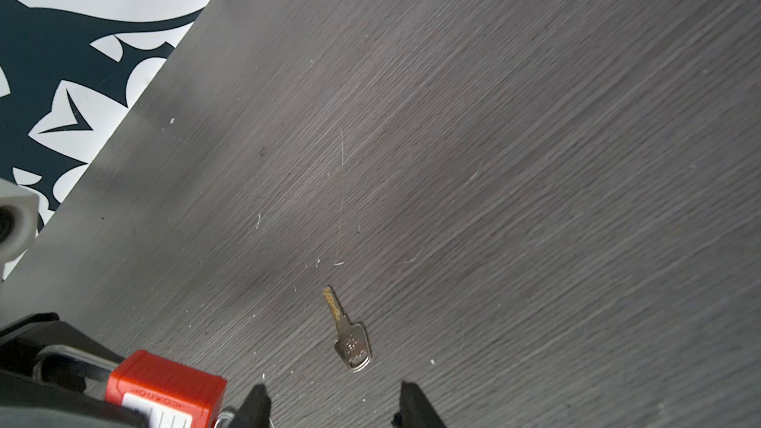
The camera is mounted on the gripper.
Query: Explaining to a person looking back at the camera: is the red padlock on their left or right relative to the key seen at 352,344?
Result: right
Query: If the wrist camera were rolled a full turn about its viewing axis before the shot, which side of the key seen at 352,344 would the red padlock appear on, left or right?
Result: left
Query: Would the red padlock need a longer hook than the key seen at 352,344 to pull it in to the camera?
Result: no
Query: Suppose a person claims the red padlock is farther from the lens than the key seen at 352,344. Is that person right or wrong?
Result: wrong
